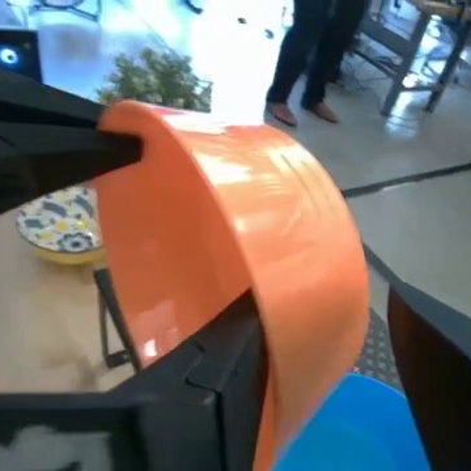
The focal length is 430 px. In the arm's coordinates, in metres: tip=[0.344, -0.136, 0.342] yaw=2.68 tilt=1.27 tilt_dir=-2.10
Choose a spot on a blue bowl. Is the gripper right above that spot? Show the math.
Blue bowl: pixel (360, 436)
Spot straight below the gripper: (340, 305)
Offset right in the picture ≈ 0.077 m
Offset up in the picture ≈ 0.072 m, ignoring height (the point only appears below the landing spot because of the viewpoint)
Picture right, in the arm's axes = (cos(yaw), sin(yaw)) = (cos(2.68), sin(2.68)) = (-0.895, 0.445)
Picture up, in the arm's axes = (-sin(yaw), cos(yaw)) = (-0.445, -0.895)
Move = offset right × picture right + offset up × picture up = 0.077 × (-0.895, 0.445) + 0.072 × (-0.445, -0.895) = (-0.101, -0.030) m
Target = tip + move = (0.344, -0.136) + (-0.101, -0.030) = (0.243, -0.166) m
Distance to move = √((-0.101)² + (-0.030)²) = 0.105 m
Lined up (within 0.02 m)? 0.105 ≥ 0.02, so no
